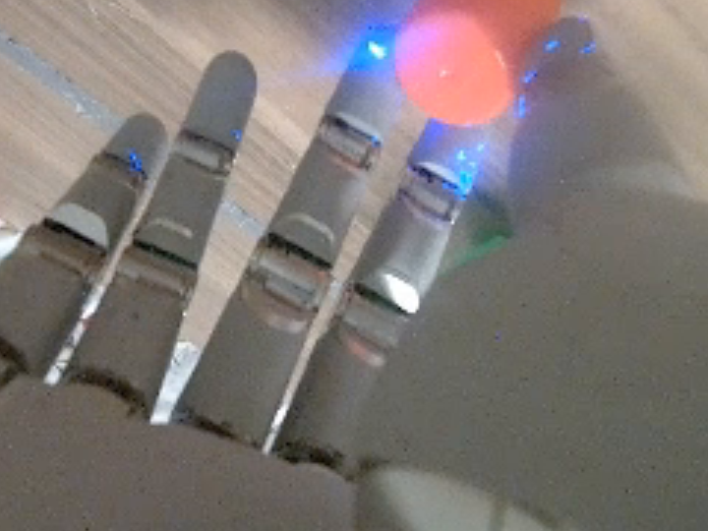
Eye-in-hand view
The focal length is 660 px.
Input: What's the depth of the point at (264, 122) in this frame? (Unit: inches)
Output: Roughly 8.9 in
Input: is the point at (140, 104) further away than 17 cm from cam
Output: Yes
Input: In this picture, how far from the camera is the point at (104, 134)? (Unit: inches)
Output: Roughly 11.0 in
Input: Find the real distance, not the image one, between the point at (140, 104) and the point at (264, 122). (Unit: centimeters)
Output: Roughly 5.6 cm
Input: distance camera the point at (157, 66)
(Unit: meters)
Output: Roughly 0.220 m
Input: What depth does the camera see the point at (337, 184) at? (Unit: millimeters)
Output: Roughly 126 mm
